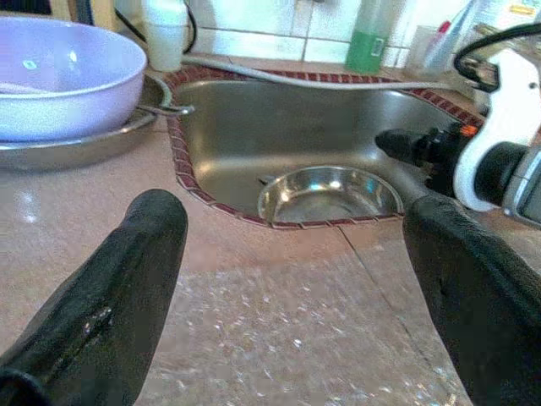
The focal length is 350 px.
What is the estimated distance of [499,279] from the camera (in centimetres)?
6.4

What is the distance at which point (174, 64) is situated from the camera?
1.409 ft

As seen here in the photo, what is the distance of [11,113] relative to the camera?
0.19 m

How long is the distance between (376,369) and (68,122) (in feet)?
0.72

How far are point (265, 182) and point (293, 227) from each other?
30.5 centimetres

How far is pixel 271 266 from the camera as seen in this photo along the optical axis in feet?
0.64

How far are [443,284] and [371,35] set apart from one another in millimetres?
557

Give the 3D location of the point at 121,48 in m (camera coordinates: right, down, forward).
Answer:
(-0.124, -0.126, 0.277)

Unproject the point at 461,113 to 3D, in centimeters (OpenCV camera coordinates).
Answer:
(27.9, -13.0, 49.9)

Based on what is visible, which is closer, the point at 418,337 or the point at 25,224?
the point at 418,337

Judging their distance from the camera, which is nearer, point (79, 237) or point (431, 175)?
point (79, 237)

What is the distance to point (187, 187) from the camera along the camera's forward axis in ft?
0.81

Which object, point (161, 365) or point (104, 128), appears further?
point (104, 128)

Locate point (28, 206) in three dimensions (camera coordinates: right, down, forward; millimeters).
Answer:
(-148, 3, 205)

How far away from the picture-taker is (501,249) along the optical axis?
0.07 m

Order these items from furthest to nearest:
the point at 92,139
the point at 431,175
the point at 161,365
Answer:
the point at 431,175 > the point at 92,139 > the point at 161,365

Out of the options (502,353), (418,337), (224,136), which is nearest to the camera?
(502,353)

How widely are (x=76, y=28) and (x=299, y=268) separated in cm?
26.7

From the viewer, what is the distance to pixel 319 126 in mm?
557

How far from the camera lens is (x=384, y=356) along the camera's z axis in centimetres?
16.1

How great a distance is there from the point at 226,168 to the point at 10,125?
1.102 ft

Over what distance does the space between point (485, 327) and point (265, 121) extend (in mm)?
483

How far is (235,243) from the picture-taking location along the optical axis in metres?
0.21
